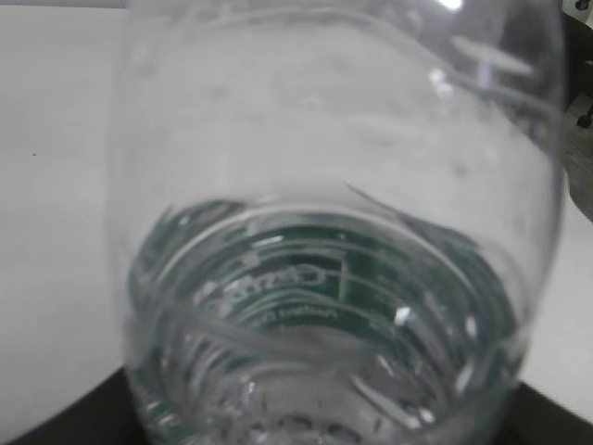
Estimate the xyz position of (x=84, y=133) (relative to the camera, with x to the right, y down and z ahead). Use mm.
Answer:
(-125, -45, 267)

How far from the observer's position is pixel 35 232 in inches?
8.03

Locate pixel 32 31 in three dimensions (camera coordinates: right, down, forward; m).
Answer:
(-0.204, -0.136, 0.351)

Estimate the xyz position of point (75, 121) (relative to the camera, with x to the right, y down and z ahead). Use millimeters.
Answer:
(-134, -52, 274)

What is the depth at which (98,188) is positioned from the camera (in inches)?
9.25

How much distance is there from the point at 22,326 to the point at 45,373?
23 millimetres

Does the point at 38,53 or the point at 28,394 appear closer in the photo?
the point at 28,394

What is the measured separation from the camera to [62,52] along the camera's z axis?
1.105 feet

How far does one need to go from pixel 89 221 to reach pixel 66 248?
0.02 metres

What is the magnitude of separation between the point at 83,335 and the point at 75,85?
19.8 centimetres

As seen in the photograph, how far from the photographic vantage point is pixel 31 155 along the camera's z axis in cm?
24.2

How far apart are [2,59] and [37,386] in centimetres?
25.9

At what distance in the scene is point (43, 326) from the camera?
6.75 inches

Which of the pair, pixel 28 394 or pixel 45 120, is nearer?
pixel 28 394

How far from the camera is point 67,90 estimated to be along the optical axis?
29.8 centimetres

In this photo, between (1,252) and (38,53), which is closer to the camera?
(1,252)

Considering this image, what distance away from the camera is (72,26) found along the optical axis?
0.37 m

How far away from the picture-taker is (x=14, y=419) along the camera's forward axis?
144mm

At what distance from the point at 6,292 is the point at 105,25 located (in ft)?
0.94

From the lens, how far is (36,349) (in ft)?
0.54
